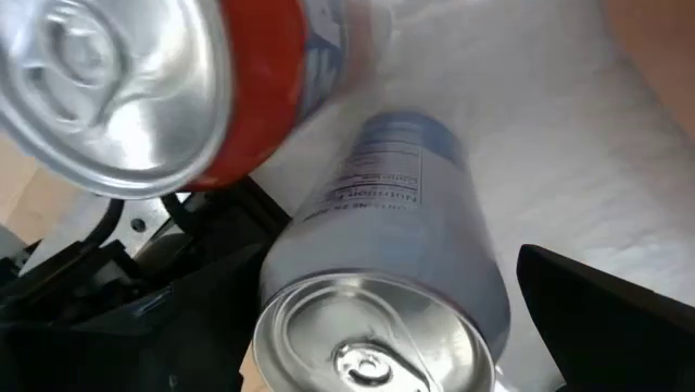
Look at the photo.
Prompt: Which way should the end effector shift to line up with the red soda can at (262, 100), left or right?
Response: For the red soda can at (262, 100), it's left.

